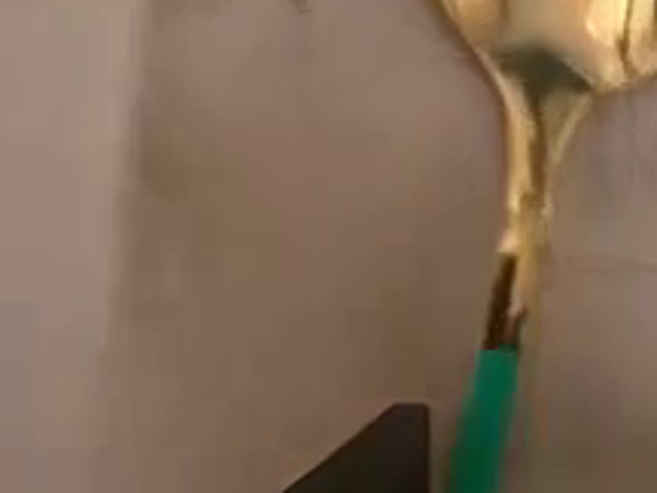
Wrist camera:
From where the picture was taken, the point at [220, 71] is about 110 millimetres away.
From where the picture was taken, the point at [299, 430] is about 109 millimetres away.
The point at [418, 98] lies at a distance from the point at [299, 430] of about 38 millimetres.
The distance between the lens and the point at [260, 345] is 109 millimetres.
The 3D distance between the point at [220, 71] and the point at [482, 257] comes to 35 millimetres.
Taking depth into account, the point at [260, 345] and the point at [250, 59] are 31 millimetres apart.
